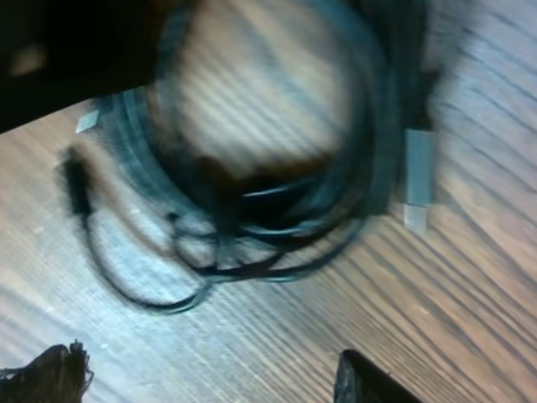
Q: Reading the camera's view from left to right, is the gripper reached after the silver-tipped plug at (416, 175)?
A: No
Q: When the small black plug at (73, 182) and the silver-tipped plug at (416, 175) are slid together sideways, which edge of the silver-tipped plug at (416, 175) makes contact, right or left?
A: Left
